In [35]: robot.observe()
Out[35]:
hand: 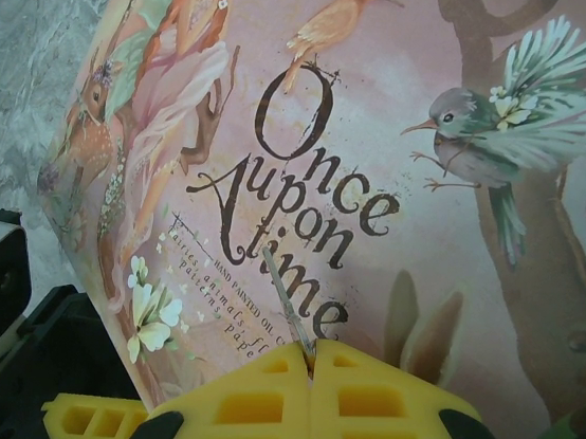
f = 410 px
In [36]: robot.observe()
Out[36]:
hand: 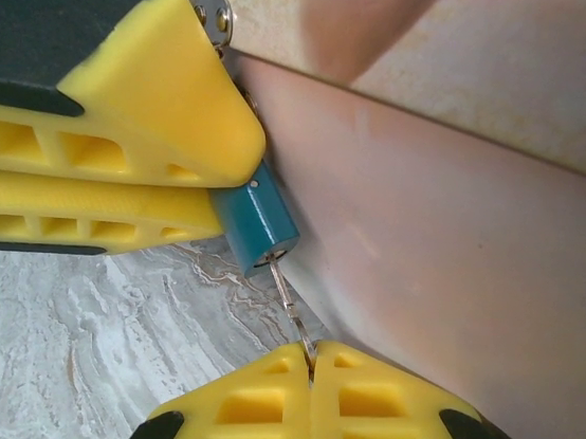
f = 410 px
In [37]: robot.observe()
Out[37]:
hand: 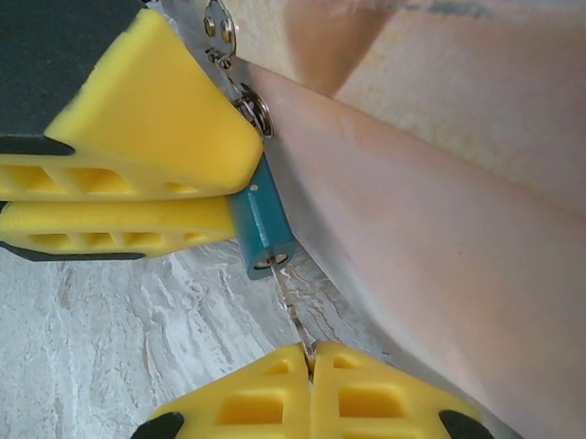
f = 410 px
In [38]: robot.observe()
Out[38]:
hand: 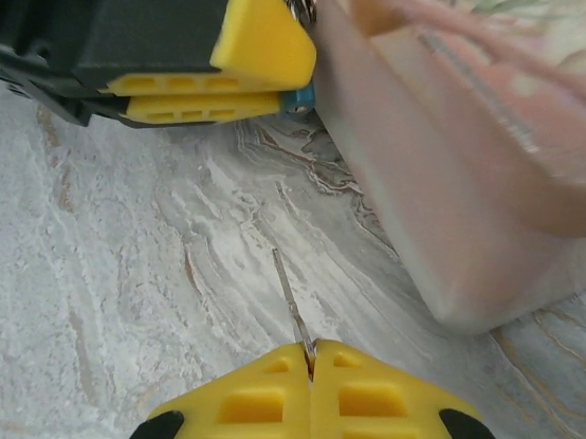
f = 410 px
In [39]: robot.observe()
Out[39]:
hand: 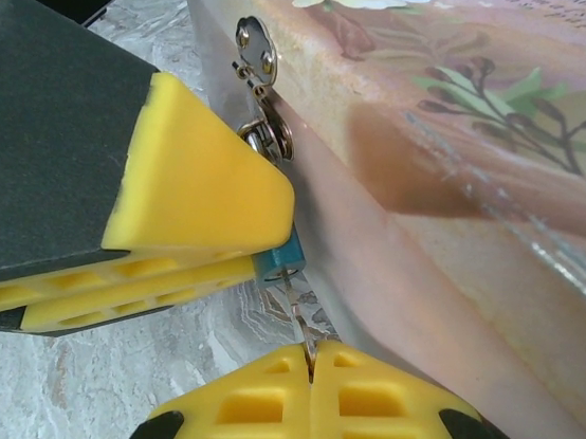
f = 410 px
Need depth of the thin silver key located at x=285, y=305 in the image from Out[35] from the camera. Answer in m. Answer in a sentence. I'd say 0.107 m.
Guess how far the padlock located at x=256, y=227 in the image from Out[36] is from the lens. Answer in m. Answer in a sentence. It's 0.088 m away.
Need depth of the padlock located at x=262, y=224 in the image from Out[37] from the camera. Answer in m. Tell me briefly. Roughly 0.091 m from the viewpoint.
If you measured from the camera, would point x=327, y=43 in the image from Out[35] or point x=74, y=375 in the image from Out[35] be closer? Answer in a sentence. It's point x=327, y=43 in the image from Out[35].
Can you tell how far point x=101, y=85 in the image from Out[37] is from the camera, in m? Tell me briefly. Roughly 0.075 m from the viewpoint.
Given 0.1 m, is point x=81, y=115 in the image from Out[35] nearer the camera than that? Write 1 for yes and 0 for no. 0
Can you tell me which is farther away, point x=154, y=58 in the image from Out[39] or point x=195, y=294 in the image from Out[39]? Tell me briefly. Farther: point x=154, y=58 in the image from Out[39]
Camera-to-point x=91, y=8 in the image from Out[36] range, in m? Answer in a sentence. I'd say 0.070 m.
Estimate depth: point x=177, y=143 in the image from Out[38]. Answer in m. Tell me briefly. Close to 0.235 m.
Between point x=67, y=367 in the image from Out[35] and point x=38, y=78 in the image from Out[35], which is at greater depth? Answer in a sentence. I'd go with point x=38, y=78 in the image from Out[35].
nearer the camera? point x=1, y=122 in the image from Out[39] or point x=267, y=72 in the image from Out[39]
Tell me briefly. Closer: point x=1, y=122 in the image from Out[39]
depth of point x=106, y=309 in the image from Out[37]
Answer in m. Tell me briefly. 0.259 m, roughly.
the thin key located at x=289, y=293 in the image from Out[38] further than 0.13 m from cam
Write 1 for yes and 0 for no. 1
